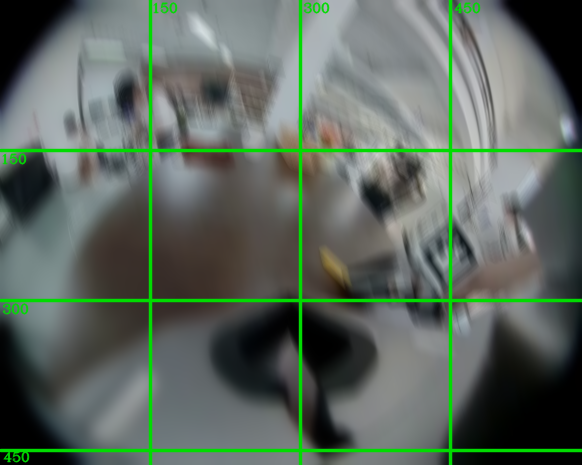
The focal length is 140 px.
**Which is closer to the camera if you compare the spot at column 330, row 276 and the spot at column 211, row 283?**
the spot at column 211, row 283

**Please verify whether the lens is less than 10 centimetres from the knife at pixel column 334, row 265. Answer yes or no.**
no

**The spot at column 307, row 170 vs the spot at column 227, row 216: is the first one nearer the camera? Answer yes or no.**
no

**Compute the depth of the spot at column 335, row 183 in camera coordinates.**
56.0 centimetres

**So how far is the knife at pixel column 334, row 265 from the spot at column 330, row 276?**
2.3 centimetres

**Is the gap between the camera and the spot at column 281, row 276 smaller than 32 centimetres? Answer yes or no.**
yes

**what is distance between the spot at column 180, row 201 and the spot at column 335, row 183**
56.0 centimetres

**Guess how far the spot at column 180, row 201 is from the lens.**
20.8 centimetres

